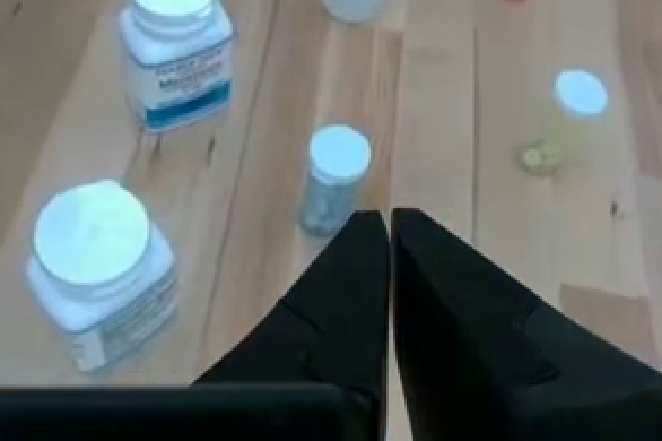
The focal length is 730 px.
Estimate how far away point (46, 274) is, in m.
0.250
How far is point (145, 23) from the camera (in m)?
0.323
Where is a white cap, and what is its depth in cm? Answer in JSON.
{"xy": [340, 152], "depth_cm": 31.5}
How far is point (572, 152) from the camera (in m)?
0.398
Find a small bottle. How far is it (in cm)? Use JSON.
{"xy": [172, 21], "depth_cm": 32.0}
